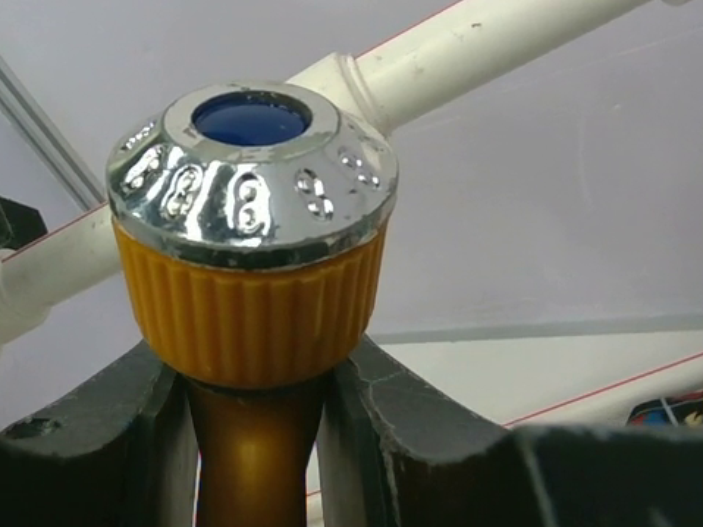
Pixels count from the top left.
<question>For this image, determine the depth of the point at column 664, row 228.</question>
<answer>543 mm</answer>
<question>Compute the depth of the point at column 455, row 298 in camera coordinates.</question>
<answer>688 mm</answer>
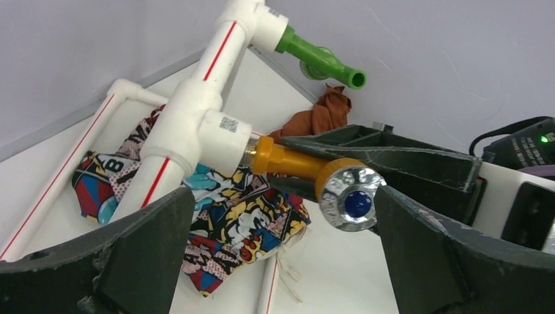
<question>For this image, determine the depth of the point at column 296, row 5.</question>
<answer>783 mm</answer>
<question>Compute the depth of the point at column 26, row 75 in camera coordinates.</question>
<answer>475 mm</answer>
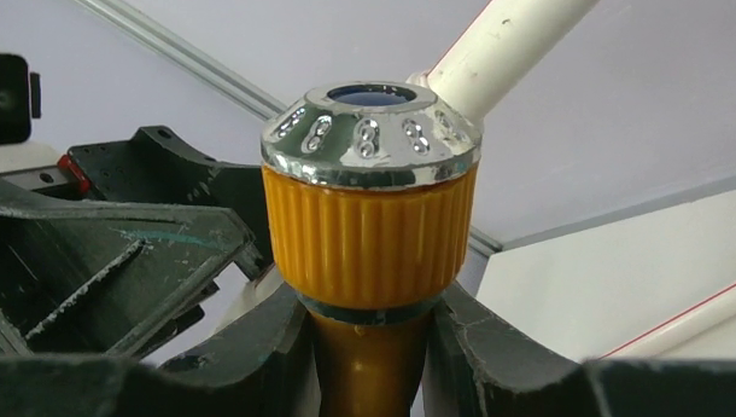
<question>For this image, determine the depth of the point at column 720, row 139.</question>
<answer>526 mm</answer>
<question>Compute the depth of the point at column 586, row 337 in camera coordinates.</question>
<answer>603 mm</answer>
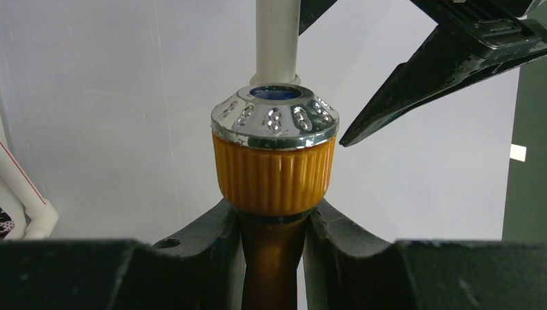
<question>For this image, determine the depth of the point at column 500, row 121.</question>
<answer>609 mm</answer>
<question>Compute the depth of the point at column 276, row 194 in camera coordinates.</question>
<answer>89 mm</answer>
